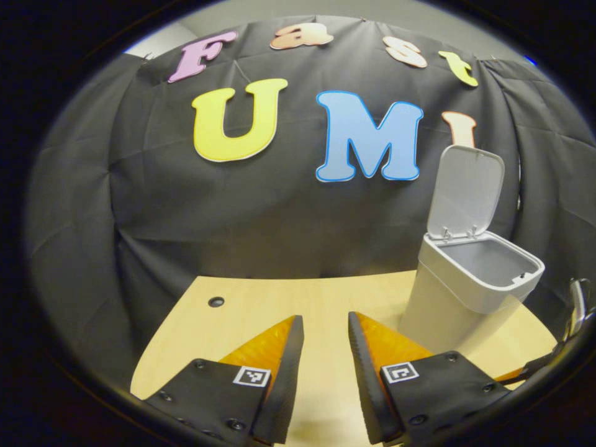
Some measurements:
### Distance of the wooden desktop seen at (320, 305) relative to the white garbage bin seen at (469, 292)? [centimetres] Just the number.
45.5

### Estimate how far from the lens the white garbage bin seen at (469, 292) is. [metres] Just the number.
0.178

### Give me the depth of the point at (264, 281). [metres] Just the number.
0.699

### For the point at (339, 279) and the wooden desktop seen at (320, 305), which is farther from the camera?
point at (339, 279)

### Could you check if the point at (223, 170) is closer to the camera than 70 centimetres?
Yep

